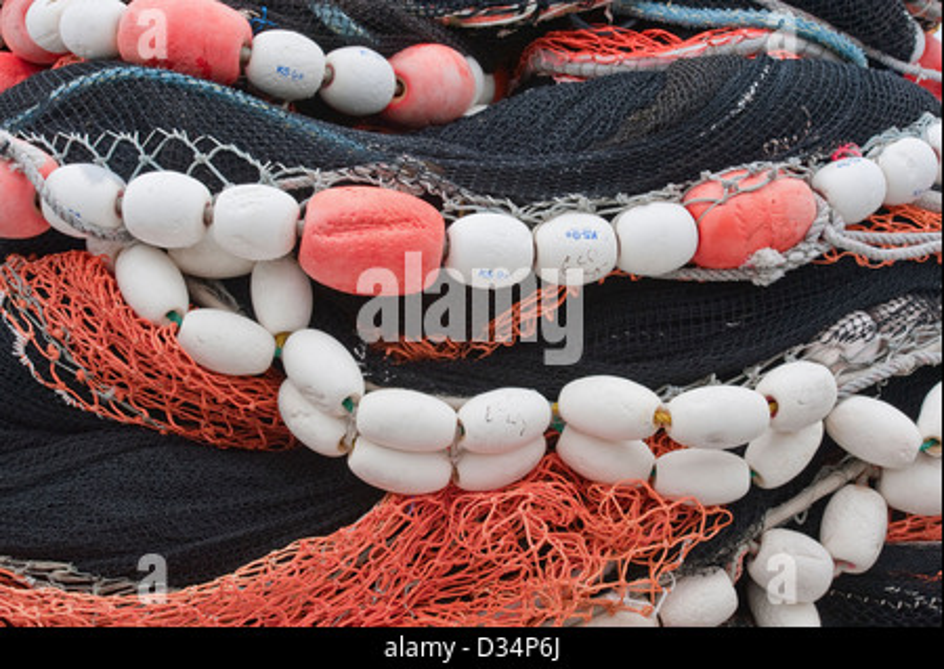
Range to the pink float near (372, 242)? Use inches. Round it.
83 inches

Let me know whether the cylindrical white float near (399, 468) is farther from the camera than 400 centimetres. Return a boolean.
false

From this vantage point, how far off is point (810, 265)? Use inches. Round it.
92 inches

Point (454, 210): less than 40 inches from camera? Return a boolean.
false

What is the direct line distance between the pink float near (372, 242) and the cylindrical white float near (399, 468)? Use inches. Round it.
13 inches

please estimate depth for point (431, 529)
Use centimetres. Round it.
223 centimetres

